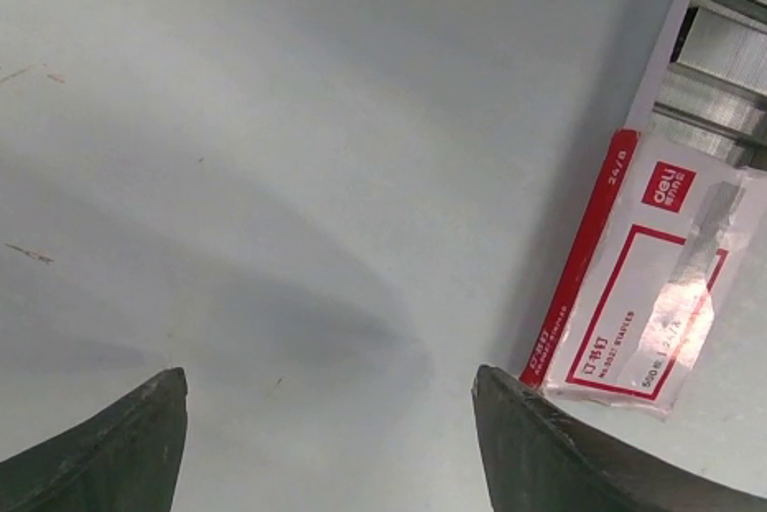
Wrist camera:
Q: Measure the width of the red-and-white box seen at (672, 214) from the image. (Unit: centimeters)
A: 4.0 cm
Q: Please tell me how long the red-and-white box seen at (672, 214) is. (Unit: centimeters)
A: 6.3 cm
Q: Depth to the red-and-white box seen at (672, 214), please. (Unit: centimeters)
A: 14.5 cm
